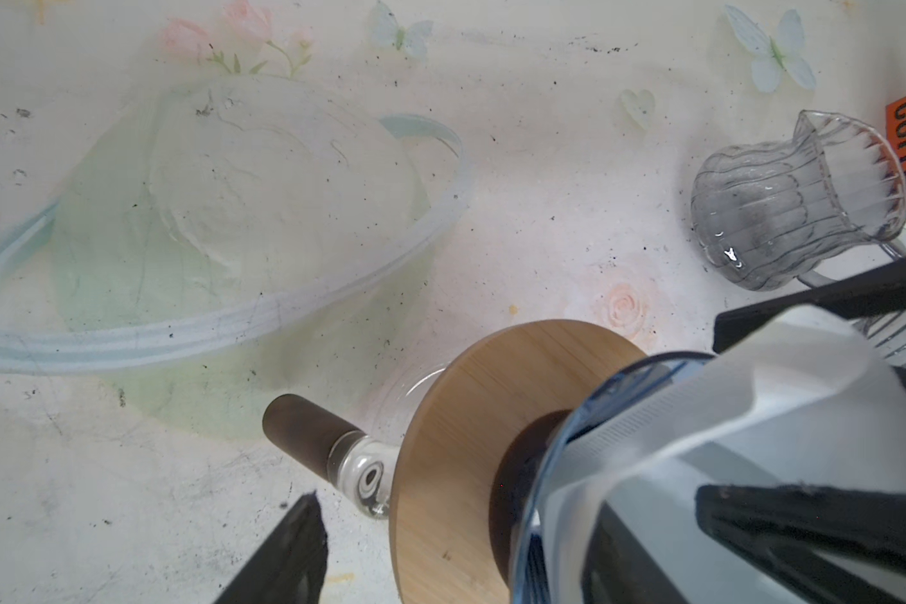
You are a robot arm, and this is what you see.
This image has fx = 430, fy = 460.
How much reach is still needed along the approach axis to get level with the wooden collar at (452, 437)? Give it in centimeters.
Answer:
About 3.7 centimeters
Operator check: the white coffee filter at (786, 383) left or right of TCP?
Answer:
Right
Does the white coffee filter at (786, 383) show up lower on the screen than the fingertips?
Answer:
No
